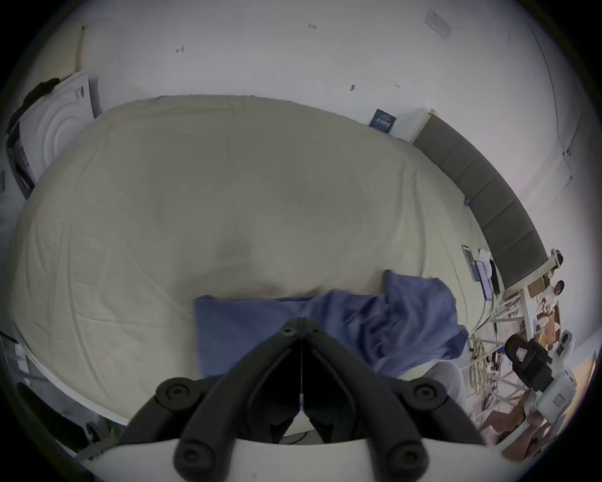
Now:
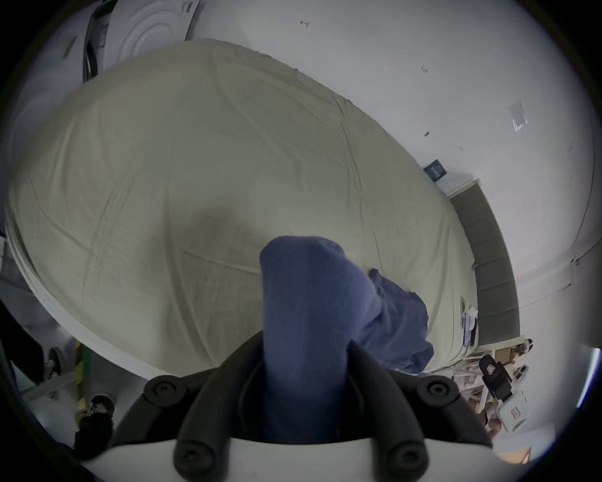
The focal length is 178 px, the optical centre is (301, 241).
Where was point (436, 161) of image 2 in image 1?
[378, 111]
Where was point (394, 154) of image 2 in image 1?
[316, 124]
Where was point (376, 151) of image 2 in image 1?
[285, 131]
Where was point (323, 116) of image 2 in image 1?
[210, 128]
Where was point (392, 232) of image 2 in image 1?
[313, 210]
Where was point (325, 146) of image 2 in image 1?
[205, 158]
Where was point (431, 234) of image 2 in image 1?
[388, 189]
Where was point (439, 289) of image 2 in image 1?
[421, 249]
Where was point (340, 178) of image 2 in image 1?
[222, 182]
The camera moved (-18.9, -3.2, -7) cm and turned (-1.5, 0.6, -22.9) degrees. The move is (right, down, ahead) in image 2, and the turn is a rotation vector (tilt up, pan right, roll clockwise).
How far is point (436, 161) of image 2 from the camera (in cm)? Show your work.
In image 1: (378, 111)
Lens distortion: too large to triangulate
Estimated depth ~ 97.3 cm
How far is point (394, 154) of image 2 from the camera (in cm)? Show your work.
In image 1: (316, 124)
Lens distortion: too large to triangulate
Estimated depth ~ 69.9 cm
